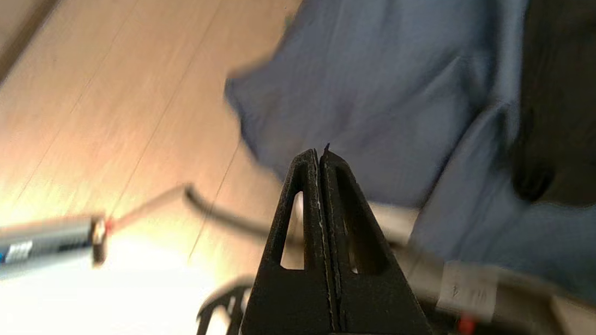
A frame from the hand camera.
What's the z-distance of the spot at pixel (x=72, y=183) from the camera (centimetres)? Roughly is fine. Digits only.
97
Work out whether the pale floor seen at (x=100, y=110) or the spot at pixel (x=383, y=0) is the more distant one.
pale floor seen at (x=100, y=110)
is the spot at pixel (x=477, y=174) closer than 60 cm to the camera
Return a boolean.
true
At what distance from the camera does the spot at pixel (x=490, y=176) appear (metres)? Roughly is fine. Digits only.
0.34
